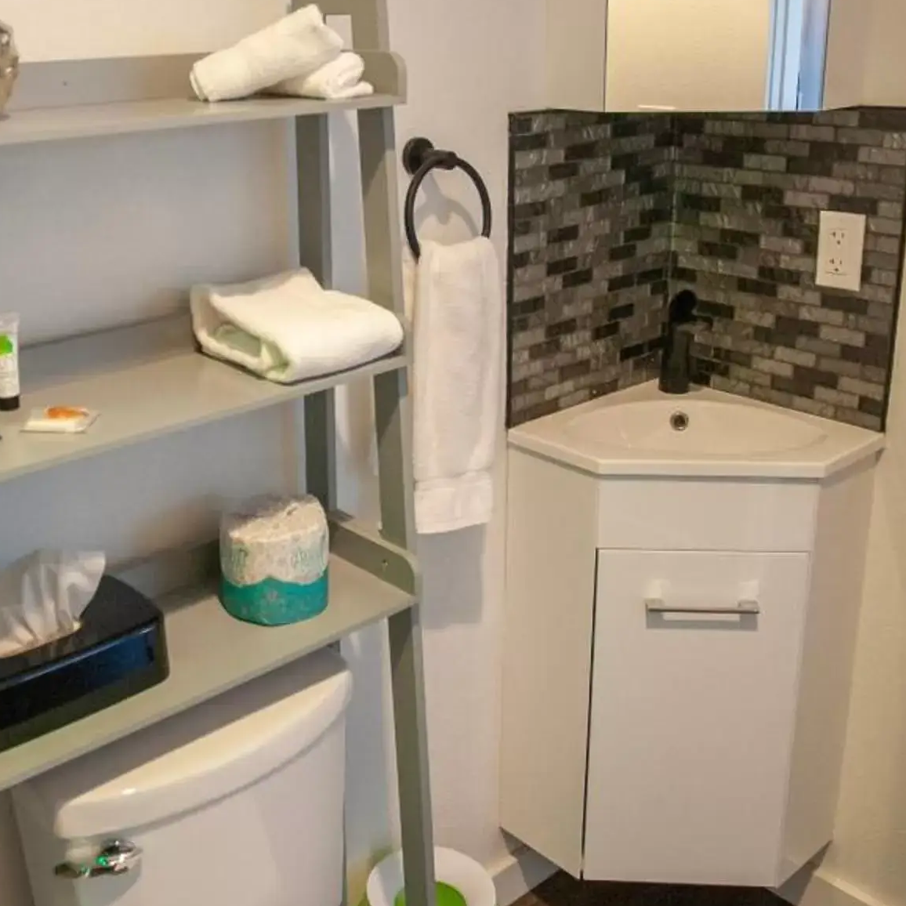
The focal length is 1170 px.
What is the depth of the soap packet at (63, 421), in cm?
115.4
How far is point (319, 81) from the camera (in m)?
1.301
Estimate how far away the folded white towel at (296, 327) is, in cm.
132.0
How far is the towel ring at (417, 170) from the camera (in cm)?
164.3
